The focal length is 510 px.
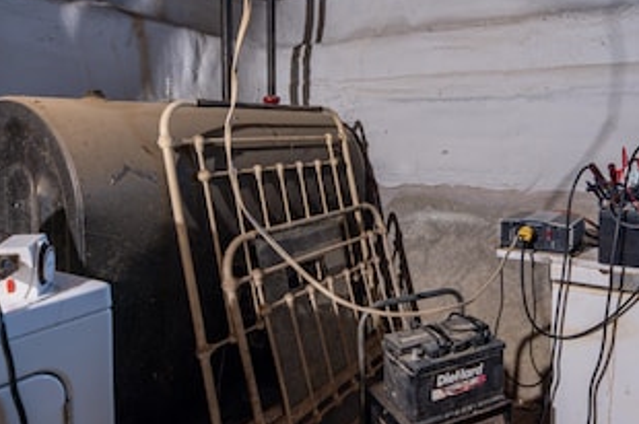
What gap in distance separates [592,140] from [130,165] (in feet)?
5.68

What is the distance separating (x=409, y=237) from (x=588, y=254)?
1.09 meters

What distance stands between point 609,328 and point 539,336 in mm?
786

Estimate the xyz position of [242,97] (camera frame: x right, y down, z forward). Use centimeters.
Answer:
(-42, -68, 298)

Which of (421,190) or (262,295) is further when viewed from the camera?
(421,190)

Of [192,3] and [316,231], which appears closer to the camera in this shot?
[316,231]

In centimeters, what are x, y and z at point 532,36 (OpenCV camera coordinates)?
(94, -77, 206)

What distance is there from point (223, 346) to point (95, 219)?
63cm

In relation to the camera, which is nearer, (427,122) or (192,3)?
(427,122)

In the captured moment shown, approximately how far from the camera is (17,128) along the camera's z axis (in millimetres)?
1745

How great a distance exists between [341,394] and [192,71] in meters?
1.82

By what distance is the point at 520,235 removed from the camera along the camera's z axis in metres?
1.56

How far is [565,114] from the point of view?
2018mm

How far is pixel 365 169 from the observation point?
2.52 m

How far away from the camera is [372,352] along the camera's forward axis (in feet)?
7.55

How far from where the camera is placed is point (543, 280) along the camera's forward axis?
7.00ft

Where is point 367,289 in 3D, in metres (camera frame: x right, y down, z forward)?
(0.22, 0.31, 2.19)

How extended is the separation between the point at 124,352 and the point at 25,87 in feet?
3.99

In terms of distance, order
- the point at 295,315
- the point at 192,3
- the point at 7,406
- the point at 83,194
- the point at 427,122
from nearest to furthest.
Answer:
1. the point at 7,406
2. the point at 83,194
3. the point at 295,315
4. the point at 427,122
5. the point at 192,3

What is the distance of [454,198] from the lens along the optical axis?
235cm

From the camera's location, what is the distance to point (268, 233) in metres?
1.87

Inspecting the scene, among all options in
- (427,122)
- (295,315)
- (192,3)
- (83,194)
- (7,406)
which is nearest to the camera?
(7,406)

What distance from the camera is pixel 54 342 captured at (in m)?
1.02
